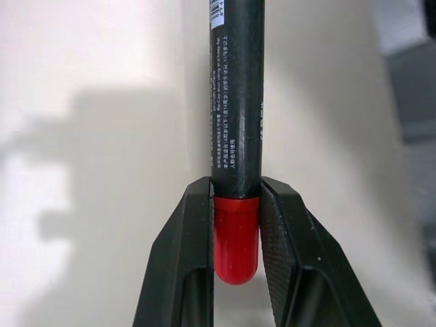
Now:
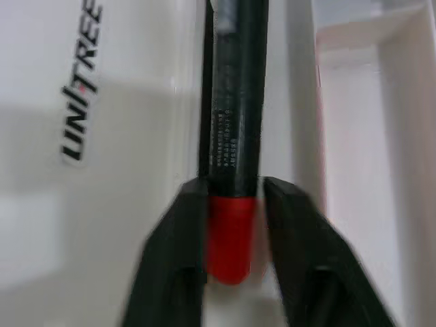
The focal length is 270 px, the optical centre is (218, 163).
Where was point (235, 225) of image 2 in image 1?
moved
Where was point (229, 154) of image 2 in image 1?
moved
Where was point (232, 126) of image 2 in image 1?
moved
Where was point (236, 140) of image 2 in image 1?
moved
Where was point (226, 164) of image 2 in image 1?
moved
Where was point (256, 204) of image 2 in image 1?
on the gripper
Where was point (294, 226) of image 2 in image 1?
on the gripper
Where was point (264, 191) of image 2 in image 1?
on the gripper
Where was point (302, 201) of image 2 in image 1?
on the gripper
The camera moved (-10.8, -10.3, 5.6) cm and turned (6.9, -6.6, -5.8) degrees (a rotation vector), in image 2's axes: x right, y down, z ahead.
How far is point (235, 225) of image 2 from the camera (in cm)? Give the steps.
In image 1: it moved, so can't triangulate
Depth by eye ≈ 9.3 cm
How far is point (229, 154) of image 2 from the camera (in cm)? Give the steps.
In image 1: it moved, so can't triangulate
Depth by eye ≈ 9.5 cm
